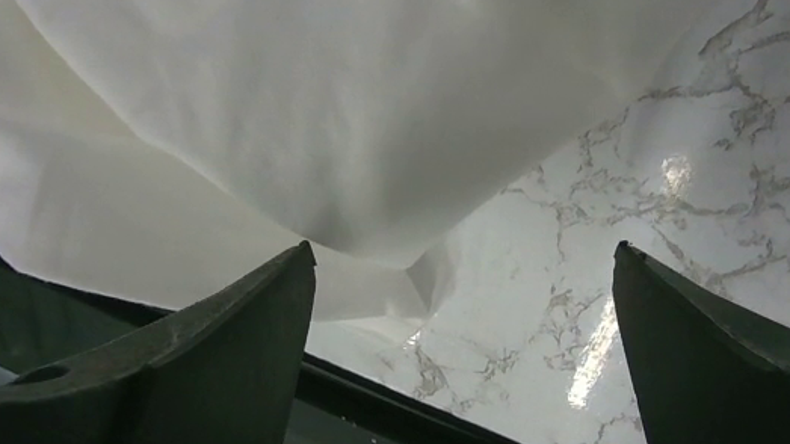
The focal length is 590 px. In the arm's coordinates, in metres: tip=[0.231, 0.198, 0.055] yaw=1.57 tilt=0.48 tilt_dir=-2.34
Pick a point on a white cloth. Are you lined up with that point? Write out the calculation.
White cloth: at (277, 29)
Where the gripper would land: (514, 174)
Gap right in the image ≈ -0.035 m
Gap up in the image ≈ 0.059 m
Image right, in the arm's axes = (cos(yaw), sin(yaw)) = (cos(1.57), sin(1.57)) = (0.001, 1.000)
Image up, in the arm's axes = (-sin(yaw), cos(yaw)) = (-1.000, 0.001)
Move = gap right · image right + gap up · image up = -0.035 · (0.001, 1.000) + 0.059 · (-1.000, 0.001) = (-0.059, -0.035) m
New position = tip + move = (0.231, 0.198) + (-0.059, -0.035) = (0.172, 0.163) m
Length of the move = √((-0.059)² + (-0.035)²) = 0.069 m
Lined up (within 0.02 m)? 0.069 ≥ 0.02, so no
